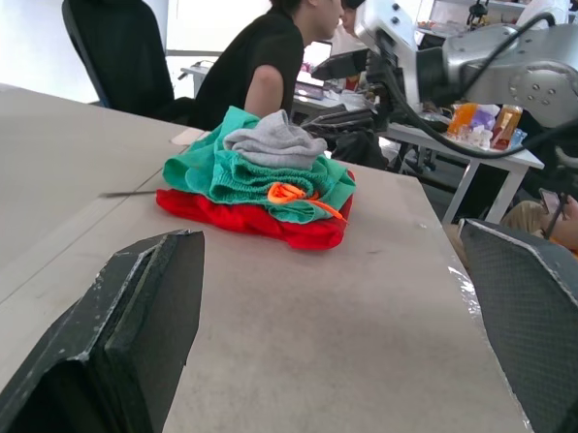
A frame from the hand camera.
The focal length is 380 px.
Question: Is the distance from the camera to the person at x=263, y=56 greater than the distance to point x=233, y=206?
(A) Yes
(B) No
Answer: (A) Yes

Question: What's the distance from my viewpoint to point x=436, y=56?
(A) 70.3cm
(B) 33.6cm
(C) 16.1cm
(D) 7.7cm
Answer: (B) 33.6cm

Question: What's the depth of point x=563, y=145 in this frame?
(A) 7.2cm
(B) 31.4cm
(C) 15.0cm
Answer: (B) 31.4cm

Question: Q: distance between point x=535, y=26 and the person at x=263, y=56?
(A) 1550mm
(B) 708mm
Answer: (B) 708mm

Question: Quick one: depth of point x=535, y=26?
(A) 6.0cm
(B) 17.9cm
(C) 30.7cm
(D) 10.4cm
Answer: (C) 30.7cm

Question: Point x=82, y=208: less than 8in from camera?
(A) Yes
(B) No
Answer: (B) No

